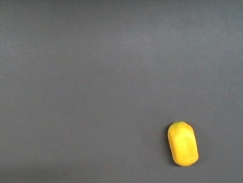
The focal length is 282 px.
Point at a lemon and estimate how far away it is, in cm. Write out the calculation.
Location: (182, 144)
Edges: (177, 121), (188, 166)
Size in the image = √((188 - 177)² + (166 - 121)²) = 46 px
Actual size ≈ 8.3 cm
Distance from the camera = focal length × actual size / size in the image = 282 × 8.3 / 46 = 50.9 cm
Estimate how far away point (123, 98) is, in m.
0.516
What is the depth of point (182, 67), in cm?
50.5
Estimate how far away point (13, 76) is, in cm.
50.9
